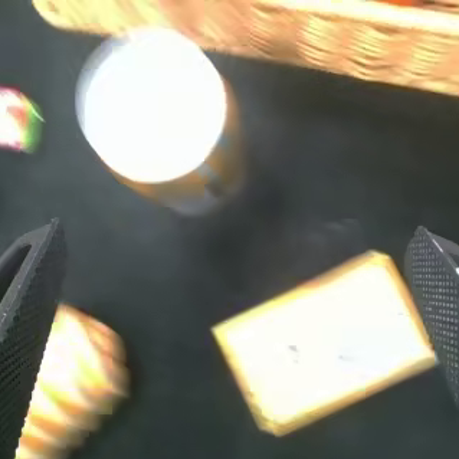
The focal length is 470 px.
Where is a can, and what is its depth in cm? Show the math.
Pixel: (157, 115)
Edges: (108, 165), (220, 78)
Apparent span = √((220 − 108)² + (165 − 78)²) = 142 px
Real span ≈ 5.7 cm
Distance = focal length × real span ÷ apparent span = 470 × 5.7 ÷ 142 = 18.9 cm
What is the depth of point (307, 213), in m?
0.260
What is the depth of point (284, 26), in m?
0.225
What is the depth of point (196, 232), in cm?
27.0
